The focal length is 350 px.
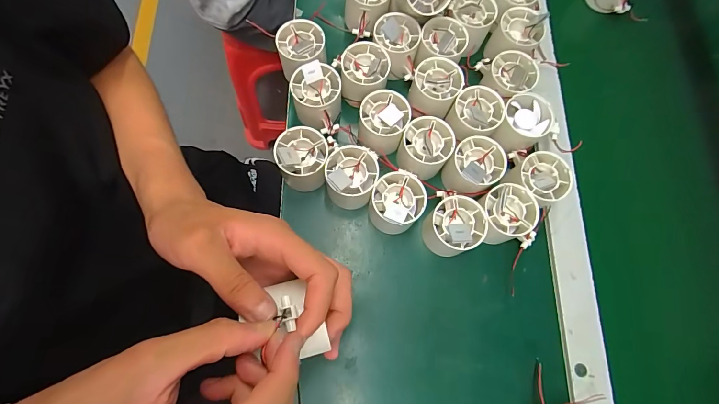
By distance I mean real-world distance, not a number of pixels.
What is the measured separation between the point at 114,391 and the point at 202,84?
3.308 feet

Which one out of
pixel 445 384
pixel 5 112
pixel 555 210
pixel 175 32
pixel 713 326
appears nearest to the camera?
pixel 5 112

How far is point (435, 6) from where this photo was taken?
15.67 inches

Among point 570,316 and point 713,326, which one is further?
point 713,326

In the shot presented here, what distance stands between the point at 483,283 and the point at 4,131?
401 millimetres

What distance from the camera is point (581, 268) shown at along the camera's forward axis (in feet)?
1.255

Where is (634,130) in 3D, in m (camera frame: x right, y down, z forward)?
(0.448, -0.116, 0.574)

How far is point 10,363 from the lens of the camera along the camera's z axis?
225 millimetres

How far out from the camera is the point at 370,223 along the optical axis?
0.391 m

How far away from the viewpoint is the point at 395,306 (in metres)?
0.366

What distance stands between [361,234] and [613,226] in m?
0.507

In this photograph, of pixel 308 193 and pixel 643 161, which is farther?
pixel 643 161

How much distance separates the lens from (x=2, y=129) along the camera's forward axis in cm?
20.5

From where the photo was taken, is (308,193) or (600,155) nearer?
(308,193)

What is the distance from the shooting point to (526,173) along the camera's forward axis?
0.368m

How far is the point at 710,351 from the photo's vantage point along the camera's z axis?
0.557m

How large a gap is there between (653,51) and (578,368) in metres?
0.470

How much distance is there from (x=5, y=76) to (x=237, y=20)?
0.552m

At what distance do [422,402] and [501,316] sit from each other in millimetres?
117

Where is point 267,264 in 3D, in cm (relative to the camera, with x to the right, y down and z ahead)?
(-6.7, 4.6, 25.6)

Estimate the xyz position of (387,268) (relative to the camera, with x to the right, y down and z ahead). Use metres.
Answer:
(0.030, 0.071, 0.378)

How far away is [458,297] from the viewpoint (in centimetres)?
36.9

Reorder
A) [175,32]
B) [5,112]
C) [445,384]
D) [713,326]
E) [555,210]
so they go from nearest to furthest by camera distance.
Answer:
[5,112] < [445,384] < [555,210] < [713,326] < [175,32]
